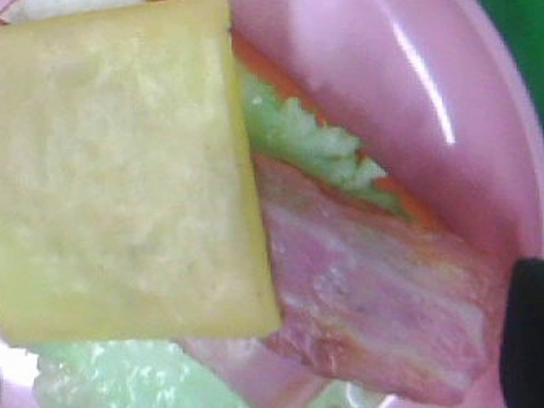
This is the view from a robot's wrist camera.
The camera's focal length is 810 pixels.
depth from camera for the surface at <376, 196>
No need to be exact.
198 millimetres.
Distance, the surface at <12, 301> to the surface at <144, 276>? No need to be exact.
41 millimetres.
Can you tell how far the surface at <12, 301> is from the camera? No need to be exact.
215 millimetres.
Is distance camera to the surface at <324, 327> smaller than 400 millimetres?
Yes.
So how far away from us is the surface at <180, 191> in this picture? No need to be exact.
191 millimetres.
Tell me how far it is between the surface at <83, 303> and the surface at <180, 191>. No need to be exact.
42 millimetres.
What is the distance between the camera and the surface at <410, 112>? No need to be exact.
207 millimetres.
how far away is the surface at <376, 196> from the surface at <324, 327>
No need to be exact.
35 millimetres.
